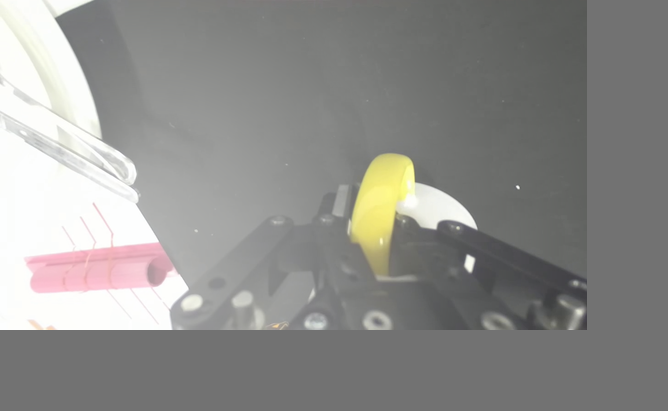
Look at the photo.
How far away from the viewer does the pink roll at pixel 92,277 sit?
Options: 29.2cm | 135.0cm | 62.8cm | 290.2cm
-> 29.2cm
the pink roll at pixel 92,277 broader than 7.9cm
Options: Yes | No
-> No
